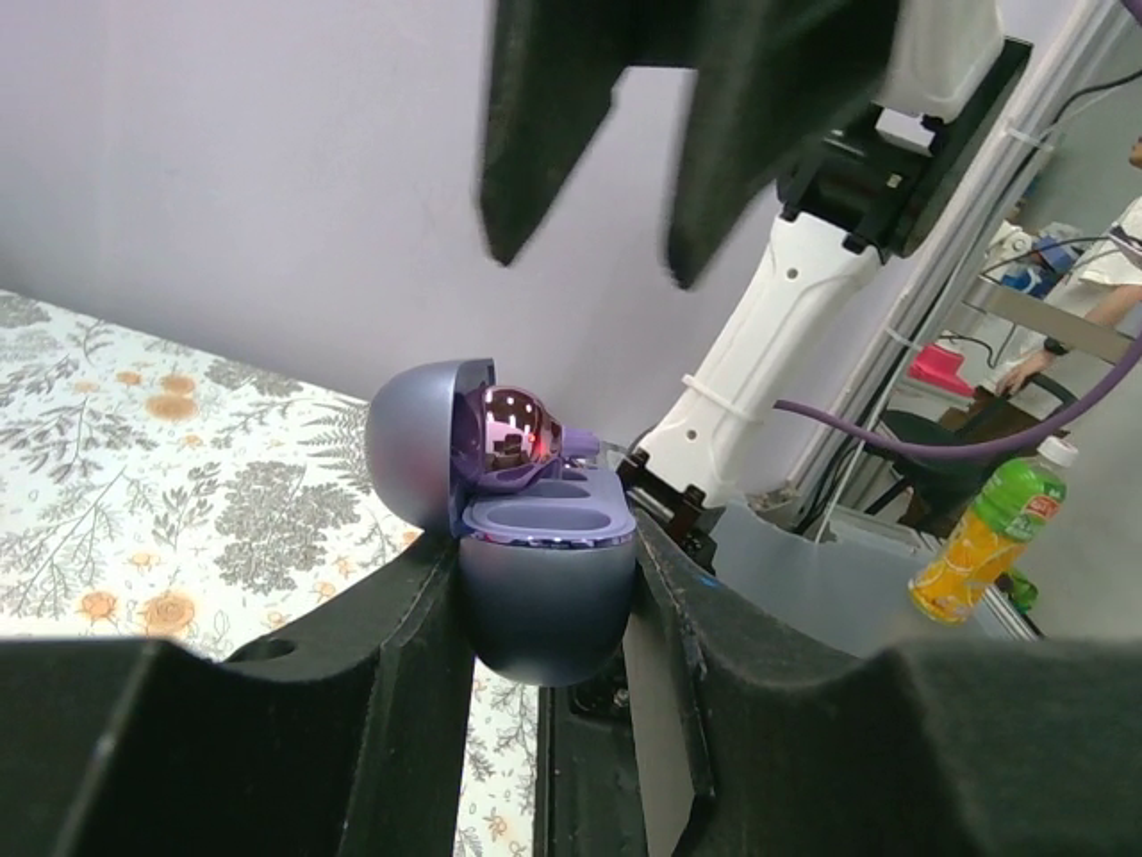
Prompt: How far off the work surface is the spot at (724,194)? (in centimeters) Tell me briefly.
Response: It's 35.8 cm up.

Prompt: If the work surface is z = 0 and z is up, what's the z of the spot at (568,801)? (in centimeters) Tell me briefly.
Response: It's 0.0 cm up.

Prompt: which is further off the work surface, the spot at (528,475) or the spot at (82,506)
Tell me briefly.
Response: It's the spot at (528,475).

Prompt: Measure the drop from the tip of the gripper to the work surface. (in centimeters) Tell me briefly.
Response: The tips are 28.4 cm up.

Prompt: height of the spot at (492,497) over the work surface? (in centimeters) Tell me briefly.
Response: It's 30.5 cm up.

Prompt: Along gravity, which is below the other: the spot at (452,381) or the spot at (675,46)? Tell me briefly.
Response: It's the spot at (452,381).

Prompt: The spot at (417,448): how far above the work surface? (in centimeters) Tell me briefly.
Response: It's 31.4 cm up.

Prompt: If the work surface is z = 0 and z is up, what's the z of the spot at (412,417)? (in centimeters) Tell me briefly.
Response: Its height is 31.7 cm.

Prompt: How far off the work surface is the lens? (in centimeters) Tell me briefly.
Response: It's 36.7 cm up.

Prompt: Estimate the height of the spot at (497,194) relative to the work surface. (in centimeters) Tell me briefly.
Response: It's 34.5 cm up.

